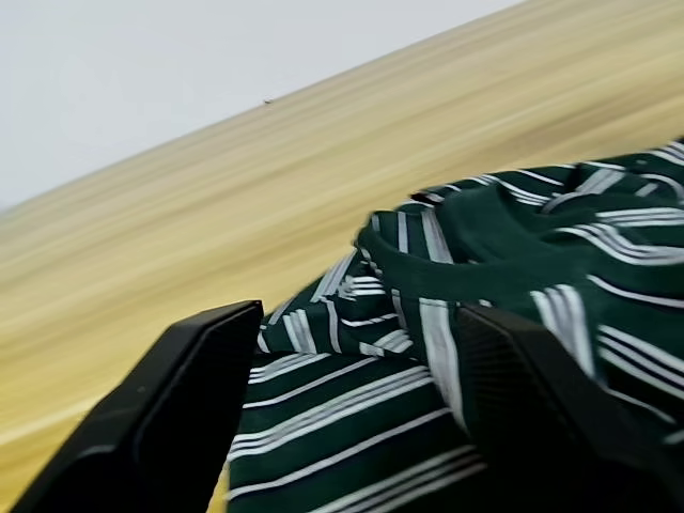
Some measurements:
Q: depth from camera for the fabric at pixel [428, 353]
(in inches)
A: 5.4 inches or so.
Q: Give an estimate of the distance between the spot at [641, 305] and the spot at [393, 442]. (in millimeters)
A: Close to 108 millimeters.
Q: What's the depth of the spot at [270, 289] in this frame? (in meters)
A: It's about 0.231 meters away.
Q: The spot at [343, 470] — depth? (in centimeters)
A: Estimated at 12.5 centimeters.
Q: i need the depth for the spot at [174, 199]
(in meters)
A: Estimated at 0.437 meters.
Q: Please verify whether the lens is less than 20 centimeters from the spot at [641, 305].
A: yes
